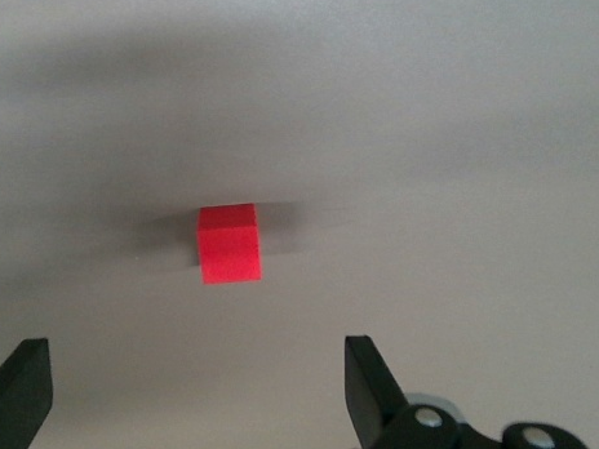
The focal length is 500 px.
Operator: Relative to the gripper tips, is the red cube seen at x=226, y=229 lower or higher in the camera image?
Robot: Higher.
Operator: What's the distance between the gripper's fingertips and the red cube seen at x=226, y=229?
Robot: About 0.126 metres.
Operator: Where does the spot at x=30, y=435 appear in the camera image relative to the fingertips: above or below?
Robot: Below.
